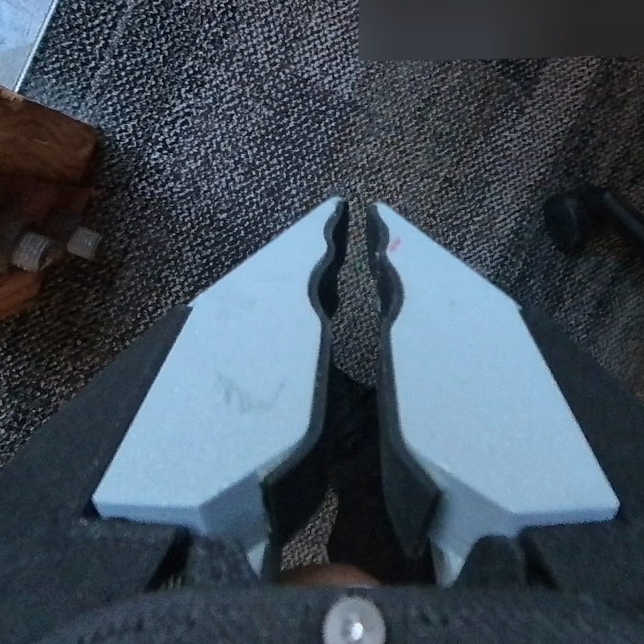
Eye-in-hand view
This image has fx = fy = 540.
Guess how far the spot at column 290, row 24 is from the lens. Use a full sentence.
The depth of the spot at column 290, row 24 is 51.0 centimeters.

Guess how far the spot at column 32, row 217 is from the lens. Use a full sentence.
The depth of the spot at column 32, row 217 is 42.2 centimeters.

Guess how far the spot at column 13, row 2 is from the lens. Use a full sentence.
The depth of the spot at column 13, row 2 is 47.5 centimeters.

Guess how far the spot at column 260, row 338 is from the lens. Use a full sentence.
The depth of the spot at column 260, row 338 is 9.0 centimeters.

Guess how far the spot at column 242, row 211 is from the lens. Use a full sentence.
The depth of the spot at column 242, row 211 is 54.8 centimeters.

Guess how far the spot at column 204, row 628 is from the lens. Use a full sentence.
The depth of the spot at column 204, row 628 is 5.5 centimeters.

